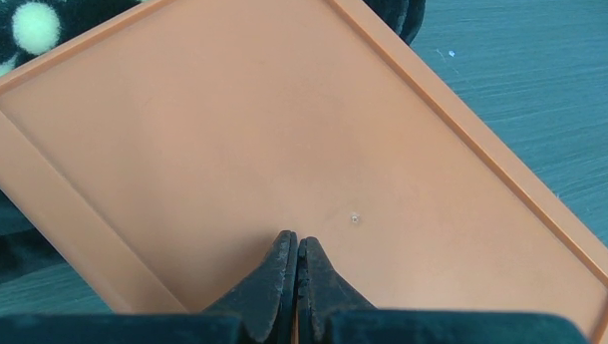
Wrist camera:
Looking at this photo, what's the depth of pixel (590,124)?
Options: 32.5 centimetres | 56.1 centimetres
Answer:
56.1 centimetres
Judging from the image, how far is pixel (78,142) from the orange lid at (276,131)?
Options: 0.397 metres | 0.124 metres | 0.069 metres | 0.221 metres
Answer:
0.069 metres
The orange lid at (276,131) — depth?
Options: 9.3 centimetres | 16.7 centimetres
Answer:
16.7 centimetres
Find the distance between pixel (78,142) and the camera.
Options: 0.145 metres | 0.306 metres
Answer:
0.145 metres
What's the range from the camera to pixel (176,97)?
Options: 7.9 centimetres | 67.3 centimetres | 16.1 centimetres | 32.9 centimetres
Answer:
16.1 centimetres
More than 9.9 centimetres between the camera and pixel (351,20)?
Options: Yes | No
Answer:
Yes
